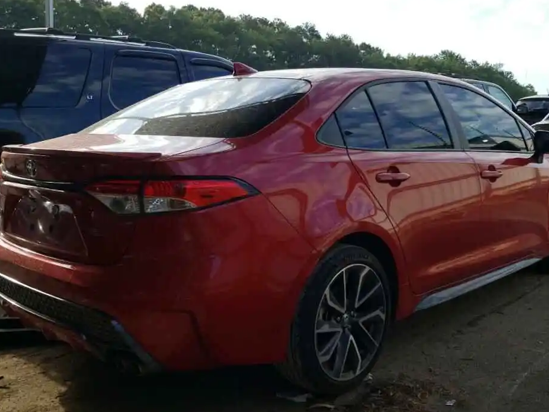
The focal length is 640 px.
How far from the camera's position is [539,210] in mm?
4767

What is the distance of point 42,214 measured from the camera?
2910mm

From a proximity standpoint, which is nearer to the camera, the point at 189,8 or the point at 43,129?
the point at 43,129

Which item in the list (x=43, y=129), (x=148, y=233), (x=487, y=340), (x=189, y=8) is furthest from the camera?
(x=189, y=8)

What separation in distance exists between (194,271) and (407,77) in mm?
2043

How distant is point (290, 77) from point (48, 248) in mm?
1540

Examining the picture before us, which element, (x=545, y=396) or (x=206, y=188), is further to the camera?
(x=545, y=396)

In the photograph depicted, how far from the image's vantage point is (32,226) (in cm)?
299

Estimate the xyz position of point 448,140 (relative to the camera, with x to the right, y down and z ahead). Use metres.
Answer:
(1.07, -0.41, 3.95)

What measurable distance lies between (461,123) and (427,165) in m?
0.65

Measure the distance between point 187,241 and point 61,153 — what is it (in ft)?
2.38

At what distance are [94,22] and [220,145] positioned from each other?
121 ft

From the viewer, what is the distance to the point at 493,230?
166 inches

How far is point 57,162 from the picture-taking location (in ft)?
9.11

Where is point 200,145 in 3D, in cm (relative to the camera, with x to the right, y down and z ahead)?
(-32, -26, 277)

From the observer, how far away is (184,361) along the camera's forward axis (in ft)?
8.69

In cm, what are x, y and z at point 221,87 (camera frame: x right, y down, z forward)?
(-30, -67, 364)

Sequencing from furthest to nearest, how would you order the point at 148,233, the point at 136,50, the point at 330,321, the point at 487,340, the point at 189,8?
1. the point at 189,8
2. the point at 136,50
3. the point at 487,340
4. the point at 330,321
5. the point at 148,233

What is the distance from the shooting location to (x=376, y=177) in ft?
10.8

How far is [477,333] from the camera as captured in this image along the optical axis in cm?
403

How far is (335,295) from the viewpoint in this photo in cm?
310

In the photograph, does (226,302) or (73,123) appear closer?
(226,302)

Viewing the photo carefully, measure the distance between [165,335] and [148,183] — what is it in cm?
61
